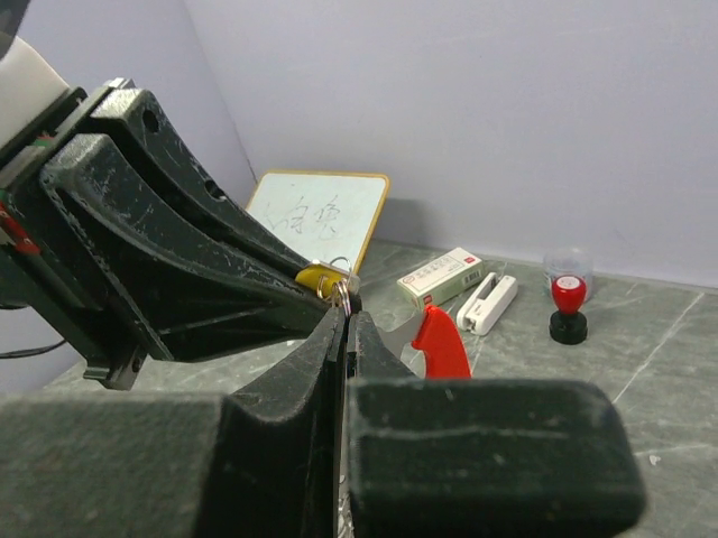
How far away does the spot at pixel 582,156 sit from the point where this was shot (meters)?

0.553

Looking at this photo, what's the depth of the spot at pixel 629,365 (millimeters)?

461

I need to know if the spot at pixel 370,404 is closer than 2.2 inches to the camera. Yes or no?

Yes.

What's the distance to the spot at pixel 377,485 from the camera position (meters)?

0.030

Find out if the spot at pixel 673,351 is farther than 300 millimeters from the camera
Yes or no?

Yes.

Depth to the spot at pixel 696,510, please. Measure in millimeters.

337

